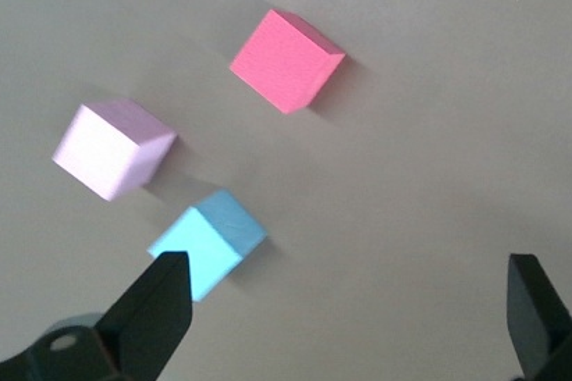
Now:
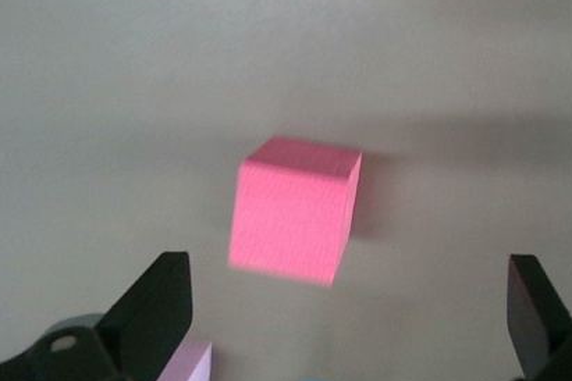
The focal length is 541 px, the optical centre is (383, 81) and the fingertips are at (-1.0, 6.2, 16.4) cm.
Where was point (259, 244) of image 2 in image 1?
[255, 63]
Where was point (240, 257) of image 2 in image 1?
[235, 66]
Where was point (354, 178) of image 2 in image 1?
[333, 64]
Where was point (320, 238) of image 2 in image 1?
[294, 81]
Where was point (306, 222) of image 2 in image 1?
[290, 67]
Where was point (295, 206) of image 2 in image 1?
[289, 55]
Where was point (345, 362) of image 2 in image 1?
[258, 190]
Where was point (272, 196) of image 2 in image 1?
[278, 40]
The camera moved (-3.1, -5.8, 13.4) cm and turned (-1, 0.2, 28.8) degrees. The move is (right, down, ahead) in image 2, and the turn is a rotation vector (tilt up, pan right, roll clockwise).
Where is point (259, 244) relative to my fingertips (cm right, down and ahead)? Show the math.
Same point in image 1: (255, 63)
Lens distortion: small
Corrected for the turn = (255, 63) rotated by (1, -0.2, -28.8) degrees = (258, 118)
Disparity in y = 118 - 244 = -126 px
Pixels from centre = 118 - 81 = 37 px
Depth = (focal length * move down - pixels from centre * move ahead) / disparity = (541 * (-5.8) - 37 * 13.4) / (-126) = (-3137.8 - 495.8) / (-126) = -3633.6 / (-126) = 28.8 cm
Right of the camera = (x - centre x) * depth / focal length = (259 - 383) * 28.8 / 541 = -6.6 cm
Down from the camera = (y - centre y) * depth / focal length = (244 - 81) * 28.8 / 541 = 8.7 cm
Offset = (right, down, depth) - fingertips = (-6.6, 8.7, 28.8) - (-1.0, 6.2, 16.4) = (-5.6, 2.5, 12.4) cm
Between the fingers? no
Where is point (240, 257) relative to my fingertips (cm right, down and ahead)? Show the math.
Same point in image 1: (235, 66)
Lens distortion: small
Corrected for the turn = (235, 66) rotated by (1, -0.2, -28.8) degrees = (242, 131)
Disparity in y = 131 - 257 = -126 px
Pixels from centre = 131 - 81 = 50 px
Depth = (focal length * move down - pixels from centre * move ahead) / disparity = (541 * (-5.8) - 50 * 13.4) / (-126) = (-3137.8 - 670) / (-126) = -3807.8 / (-126) = 30.2 cm
Right of the camera = (x - centre x) * depth / focal length = (240 - 383) * 30.2 / 541 = -8.0 cm
Down from the camera = (y - centre y) * depth / focal length = (257 - 81) * 30.2 / 541 = 9.8 cm
Offset = (right, down, depth) - fingertips = (-8.0, 9.8, 30.2) - (-1.0, 6.2, 16.4) = (-7.0, 3.6, 13.8) cm
Between the fingers? no
